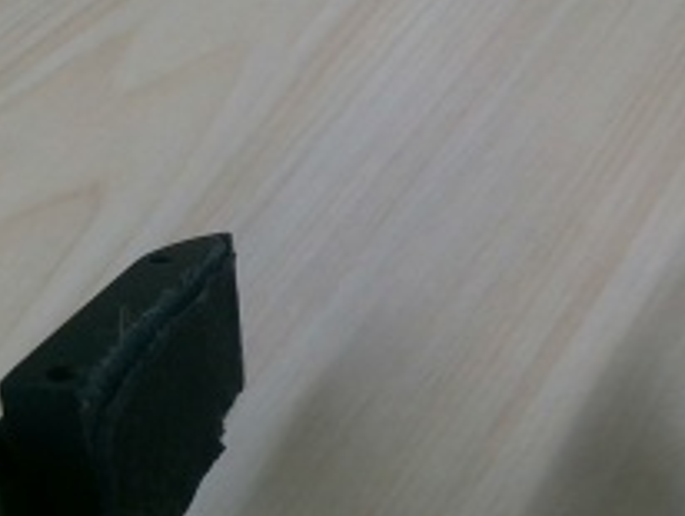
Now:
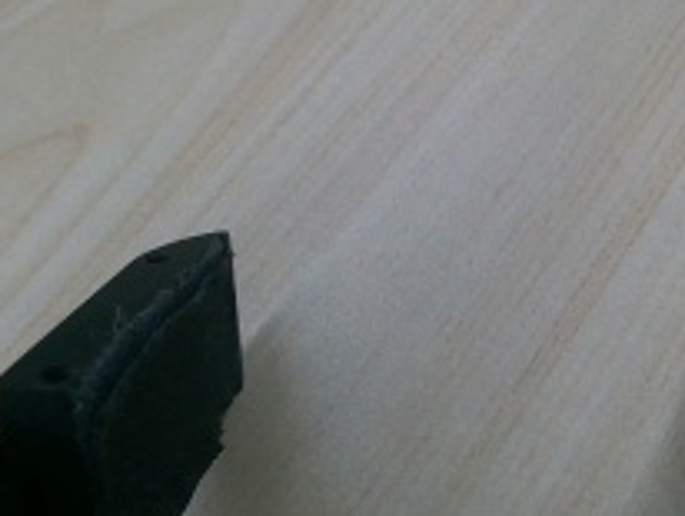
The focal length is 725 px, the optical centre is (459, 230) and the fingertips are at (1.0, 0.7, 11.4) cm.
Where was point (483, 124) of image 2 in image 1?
[464, 189]
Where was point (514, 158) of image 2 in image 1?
[491, 221]
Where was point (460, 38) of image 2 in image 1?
[443, 104]
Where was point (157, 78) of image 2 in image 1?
[166, 139]
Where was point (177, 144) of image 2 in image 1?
[187, 204]
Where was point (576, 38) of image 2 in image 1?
[548, 106]
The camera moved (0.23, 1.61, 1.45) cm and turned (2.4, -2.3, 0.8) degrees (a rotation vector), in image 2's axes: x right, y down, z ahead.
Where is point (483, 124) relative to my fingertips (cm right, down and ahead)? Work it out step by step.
Same point in image 1: (464, 189)
Lens distortion: small
Without the rotation = (464, 189) rotated by (-2.4, 2.3, -0.8) degrees = (493, 219)
Parallax in y = 219 - 124 = 95 px
Pixels from centre = 219 - 230 = -11 px
Depth = (focal length * move down - pixels from centre * move ahead) / parallax = (725 * 1.61 - (-11) * 1.45) / 95 = (1167.25 - (-15.95)) / 95 = 1183.2 / 95 = 12.5 cm
Right of the camera = (x - centre x) * depth / focal length = (483 - 459) * 12.5 / 725 = 0.4 cm
Down from the camera = (y - centre y) * depth / focal length = (124 - 230) * 12.5 / 725 = -1.8 cm
Offset = (right, down, depth) - fingertips = (0.4, -1.8, 12.5) - (1.0, 0.7, 11.4) = (-0.6, -2.5, 1.1) cm
Between the fingers? no
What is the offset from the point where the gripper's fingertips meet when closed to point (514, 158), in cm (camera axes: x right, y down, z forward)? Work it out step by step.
Same point in image 1: (491, 221)
Lens distortion: small
Without the rotation = (491, 221) rotated by (-2.4, 2.3, -0.8) degrees = (520, 251)
Parallax in y = 251 - 158 = 93 px
Pixels from centre = 251 - 230 = 21 px
Depth = (focal length * move down - pixels from centre * move ahead) / parallax = (725 * 1.61 - 21 * 1.45) / 93 = (1167.25 - 30.45) / 93 = 1136.8 / 93 = 12.2 cm
Right of the camera = (x - centre x) * depth / focal length = (514 - 459) * 12.2 / 725 = 0.9 cm
Down from the camera = (y - centre y) * depth / focal length = (158 - 230) * 12.2 / 725 = -1.2 cm
Offset = (right, down, depth) - fingertips = (0.9, -1.2, 12.2) - (1.0, 0.7, 11.4) = (-0.1, -1.9, 0.8) cm
Between the fingers? maybe
